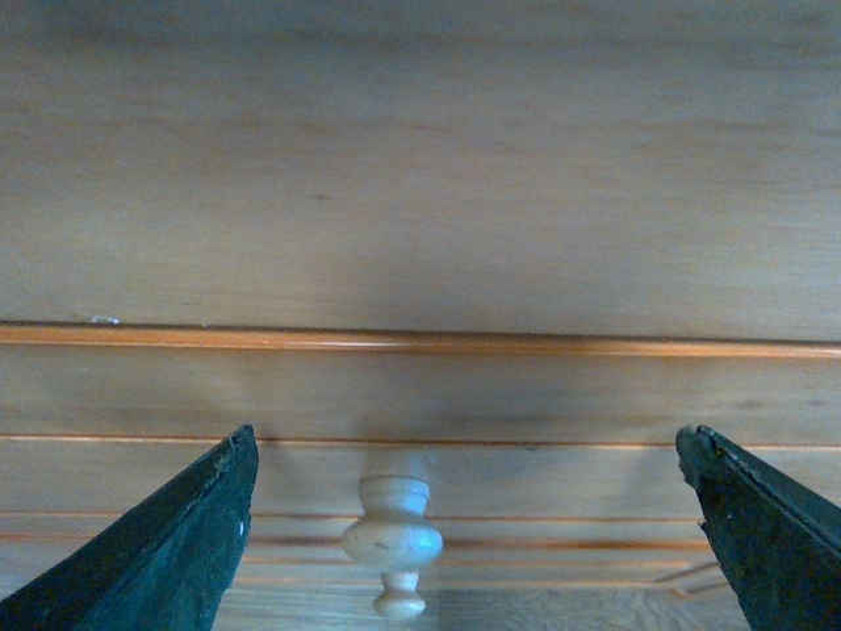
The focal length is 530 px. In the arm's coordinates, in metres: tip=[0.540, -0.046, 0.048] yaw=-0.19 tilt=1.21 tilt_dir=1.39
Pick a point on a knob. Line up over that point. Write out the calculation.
Knob: at (393, 538)
Spot straight below the gripper: (462, 439)
Gap right in the picture ≈ -0.015 m
Gap up in the picture ≈ -0.009 m
Picture right, in the arm's axes = (cos(yaw), sin(yaw)) = (cos(-0.19), sin(-0.19)) = (0.982, -0.189)
Picture up, in the arm's axes = (-sin(yaw), cos(yaw)) = (0.189, 0.982)
Move = gap right × picture right + gap up × picture up = -0.015 × (0.982, -0.189) + (-0.009) × (0.189, 0.982) = (-0.016, -0.006) m
Target = tip + move = (0.540, -0.046) + (-0.016, -0.006) = (0.524, -0.052) m
Distance to move = √((-0.016)² + (-0.006)²) = 0.017 m
Already lined up (within 0.02 m)? 0.017 < 0.02, so yes
